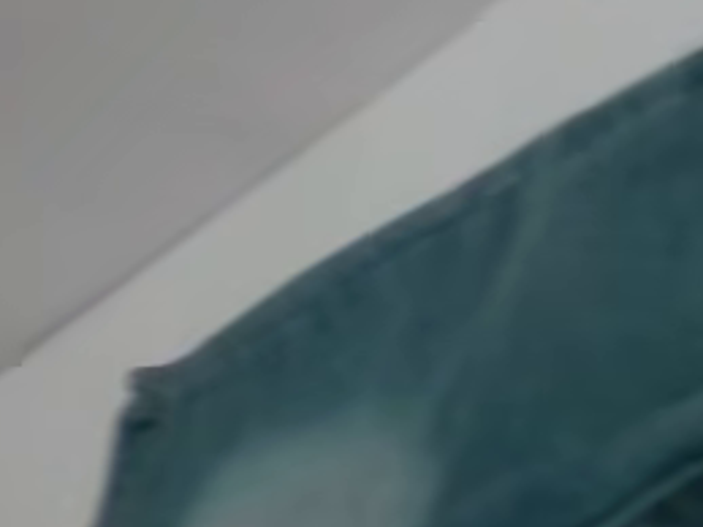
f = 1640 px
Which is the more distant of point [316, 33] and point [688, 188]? point [316, 33]
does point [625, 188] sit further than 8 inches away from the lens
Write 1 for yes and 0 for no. 1
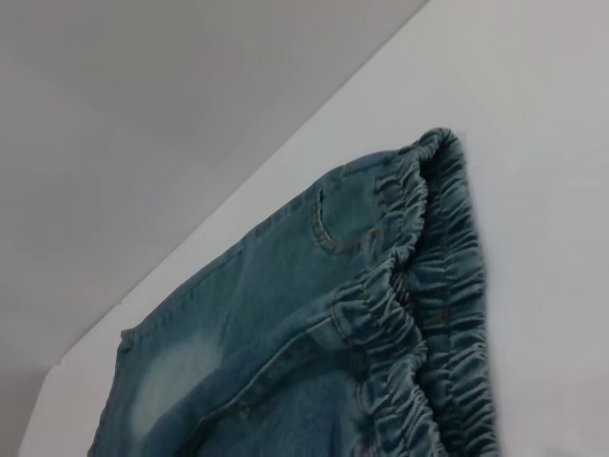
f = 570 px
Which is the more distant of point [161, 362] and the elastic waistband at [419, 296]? point [161, 362]
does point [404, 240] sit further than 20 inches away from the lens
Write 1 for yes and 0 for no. 0
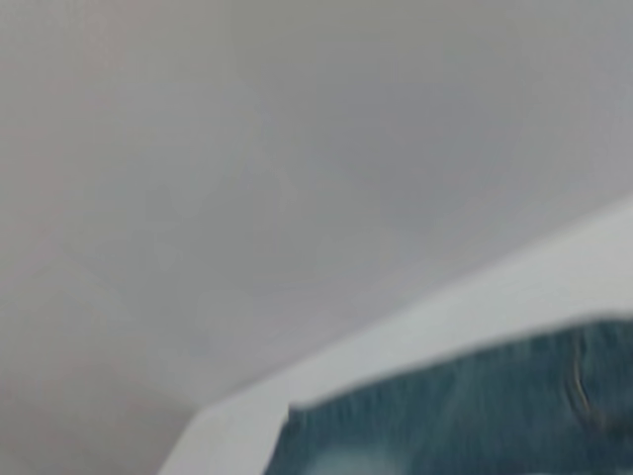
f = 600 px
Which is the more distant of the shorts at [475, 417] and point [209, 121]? point [209, 121]
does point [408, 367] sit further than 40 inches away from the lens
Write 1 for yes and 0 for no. 0
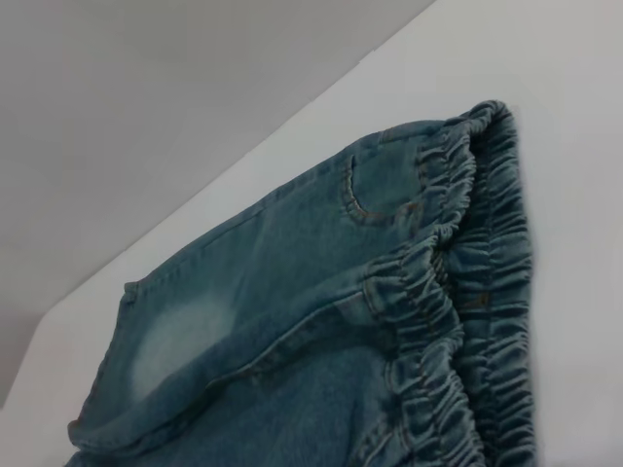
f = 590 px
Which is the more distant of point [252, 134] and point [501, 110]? point [252, 134]
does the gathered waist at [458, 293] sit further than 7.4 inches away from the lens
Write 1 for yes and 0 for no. 1
